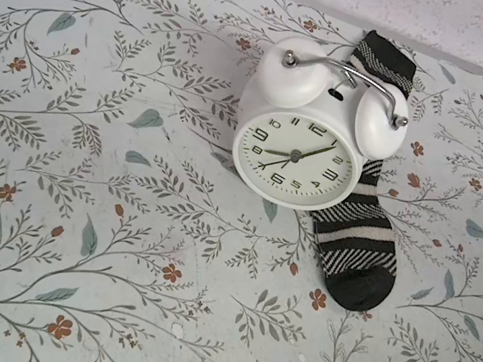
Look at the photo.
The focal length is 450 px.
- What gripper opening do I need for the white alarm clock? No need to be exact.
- Around 10 centimetres, I'd say.
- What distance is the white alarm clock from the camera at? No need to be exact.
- It's about 31 centimetres away.
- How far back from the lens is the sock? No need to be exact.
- The depth is 41 centimetres.
